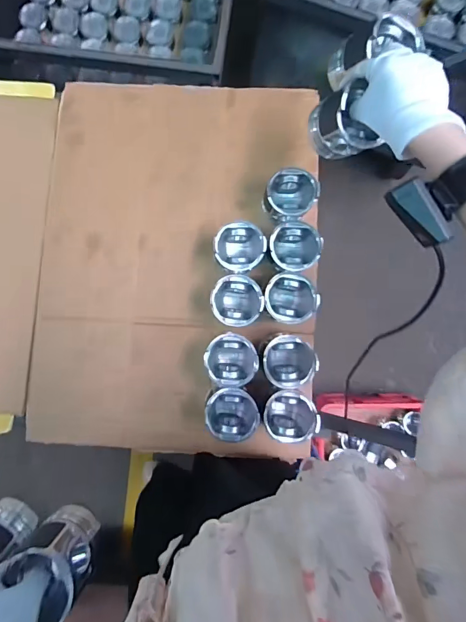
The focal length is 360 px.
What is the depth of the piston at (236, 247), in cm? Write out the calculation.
Edge pixels: (212, 247), (266, 247)
Actual span ≈ 9.1 cm
Span in pixels = 266 − 212 = 54 px
Depth = focal length × actual span / span in pixels = 360 × 9.1 / 54 = 60.7 cm
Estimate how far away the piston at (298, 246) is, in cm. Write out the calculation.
Edge pixels: (268, 246), (322, 246)
Actual span ≈ 9.2 cm
Span in pixels = 322 − 268 = 54 px
Depth = focal length × actual span / span in pixels = 360 × 9.2 / 54 = 61.3 cm
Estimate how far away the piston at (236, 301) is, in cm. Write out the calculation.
Edge pixels: (209, 301), (264, 301)
Actual span ≈ 9.1 cm
Span in pixels = 264 − 209 = 55 px
Depth = focal length × actual span / span in pixels = 360 × 9.1 / 55 = 59.6 cm
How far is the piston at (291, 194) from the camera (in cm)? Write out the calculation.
Edge pixels: (264, 193), (319, 193)
Actual span ≈ 9.5 cm
Span in pixels = 319 − 264 = 55 px
Depth = focal length × actual span / span in pixels = 360 × 9.5 / 55 = 62.2 cm
